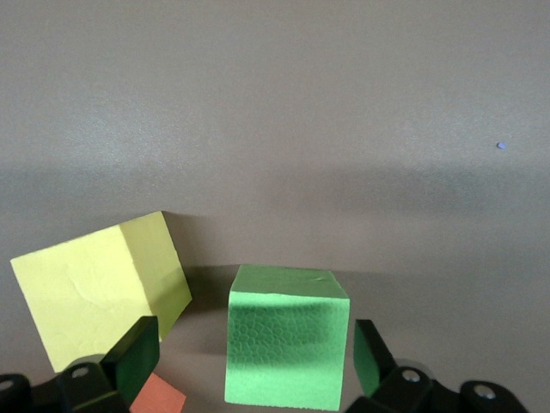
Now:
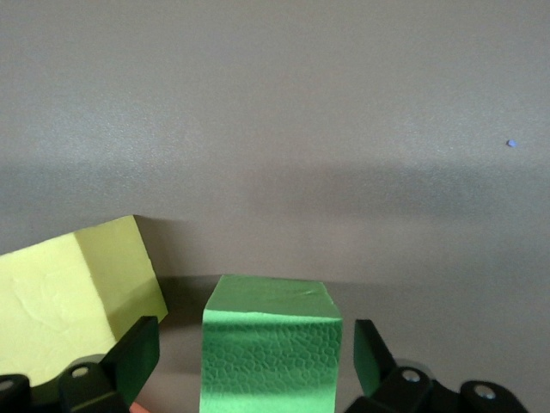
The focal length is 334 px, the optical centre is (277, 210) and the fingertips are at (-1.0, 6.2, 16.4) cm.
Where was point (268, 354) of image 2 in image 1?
[285, 330]
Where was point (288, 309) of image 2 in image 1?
[302, 291]
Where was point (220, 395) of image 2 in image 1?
[243, 365]
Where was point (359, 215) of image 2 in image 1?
[364, 211]
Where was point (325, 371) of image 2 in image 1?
[335, 344]
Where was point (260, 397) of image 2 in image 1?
[278, 367]
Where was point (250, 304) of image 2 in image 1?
[269, 287]
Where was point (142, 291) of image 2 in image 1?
[171, 278]
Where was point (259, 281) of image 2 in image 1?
[274, 270]
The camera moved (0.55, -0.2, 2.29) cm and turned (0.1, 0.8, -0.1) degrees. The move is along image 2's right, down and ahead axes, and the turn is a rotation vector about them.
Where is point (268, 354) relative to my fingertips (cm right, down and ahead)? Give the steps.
Match in image 1: (285, 330)
Lens distortion: small
Corrected for the turn = (285, 330) rotated by (-0.1, -0.8, 0.1) degrees = (280, 331)
Disparity in y = 331 − 354 = -23 px
Pixels from centre = 331 − 210 = 121 px
Depth = (focal length × move down − pixels from centre × move ahead) ÷ disparity = (334 × (-0.2) − 121 × 2.29) ÷ (-23) = (-66.8 − 277.09) ÷ (-23) = -343.89 ÷ (-23) = 15.0 cm
Right of the camera = (x − centre x) × depth ÷ focal length = (268 − 277) × 15.0 ÷ 334 = -0.4 cm
Down from the camera = (y − centre y) × depth ÷ focal length = (354 − 210) × 15.0 ÷ 334 = 6.5 cm
Offset = (right, down, depth) − fingertips = (-0.4, 6.5, 15.0) − (-1.0, 6.2, 16.4) = (0.6, 0.3, -1.4) cm
Between the fingers? yes
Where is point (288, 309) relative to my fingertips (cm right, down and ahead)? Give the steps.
Match in image 1: (302, 291)
Lens distortion: small
Corrected for the turn = (302, 291) rotated by (-0.1, -0.8, 0.1) degrees = (297, 292)
Disparity in y = 292 − 309 = -17 px
Pixels from centre = 292 − 210 = 82 px
Depth = (focal length × move down − pixels from centre × move ahead) ÷ disparity = (334 × (-0.2) − 82 × 2.29) ÷ (-17) = (-66.8 − 187.78) ÷ (-17) = -254.58 ÷ (-17) = 15.0 cm
Right of the camera = (x − centre x) × depth ÷ focal length = (288 − 277) × 15.0 ÷ 334 = 0.5 cm
Down from the camera = (y − centre y) × depth ÷ focal length = (309 − 210) × 15.0 ÷ 334 = 4.4 cm
Offset = (right, down, depth) − fingertips = (0.5, 4.4, 15.0) − (-1.0, 6.2, 16.4) = (1.5, -1.8, -1.4) cm
Between the fingers? no
